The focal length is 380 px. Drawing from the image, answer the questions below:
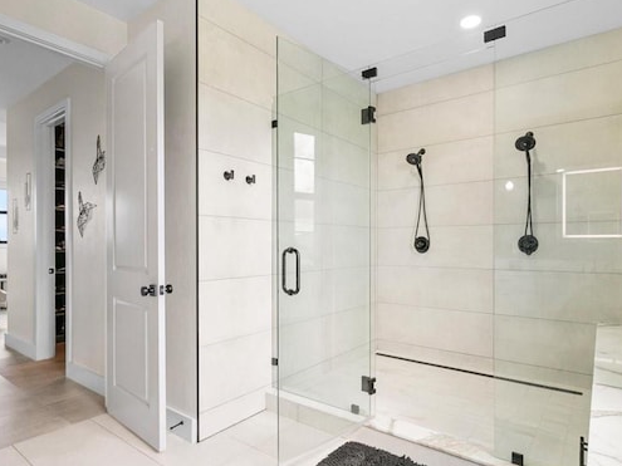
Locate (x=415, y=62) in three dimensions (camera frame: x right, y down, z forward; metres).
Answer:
(0.72, -1.17, 2.62)

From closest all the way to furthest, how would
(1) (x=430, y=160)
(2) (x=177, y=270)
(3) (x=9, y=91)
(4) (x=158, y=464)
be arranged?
(4) (x=158, y=464)
(2) (x=177, y=270)
(1) (x=430, y=160)
(3) (x=9, y=91)

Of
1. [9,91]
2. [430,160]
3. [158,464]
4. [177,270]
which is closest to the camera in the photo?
[158,464]

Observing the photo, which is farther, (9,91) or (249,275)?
(9,91)

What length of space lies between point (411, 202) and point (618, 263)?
5.52 ft

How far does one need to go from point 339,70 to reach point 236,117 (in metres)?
0.71

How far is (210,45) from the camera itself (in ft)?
7.69

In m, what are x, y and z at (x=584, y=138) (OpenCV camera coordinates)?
(1.48, -0.51, 1.98)

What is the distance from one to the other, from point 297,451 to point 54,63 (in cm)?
364

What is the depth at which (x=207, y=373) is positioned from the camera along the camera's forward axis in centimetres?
228

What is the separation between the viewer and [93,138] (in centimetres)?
313

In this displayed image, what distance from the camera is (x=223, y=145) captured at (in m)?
2.42

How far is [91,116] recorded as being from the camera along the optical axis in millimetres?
3160

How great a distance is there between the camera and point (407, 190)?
133 inches

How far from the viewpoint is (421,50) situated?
8.19ft

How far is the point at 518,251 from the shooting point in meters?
1.94

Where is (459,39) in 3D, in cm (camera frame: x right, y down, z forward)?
(91, -119, 232)

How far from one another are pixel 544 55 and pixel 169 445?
300cm

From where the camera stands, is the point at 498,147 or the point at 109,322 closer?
the point at 498,147

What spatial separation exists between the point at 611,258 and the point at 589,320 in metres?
0.37

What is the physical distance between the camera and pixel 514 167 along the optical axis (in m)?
2.01

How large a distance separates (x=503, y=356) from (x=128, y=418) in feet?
7.29

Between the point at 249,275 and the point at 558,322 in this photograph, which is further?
the point at 249,275
